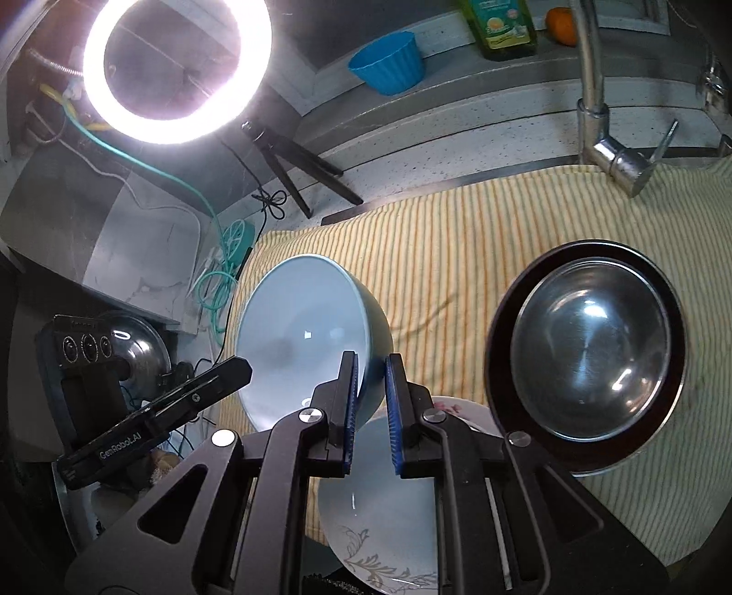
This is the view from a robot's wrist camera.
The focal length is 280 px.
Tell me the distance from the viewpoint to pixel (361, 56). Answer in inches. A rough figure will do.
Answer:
around 13 inches
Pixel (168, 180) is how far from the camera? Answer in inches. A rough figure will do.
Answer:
around 20 inches
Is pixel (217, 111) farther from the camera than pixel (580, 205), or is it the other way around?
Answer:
pixel (217, 111)
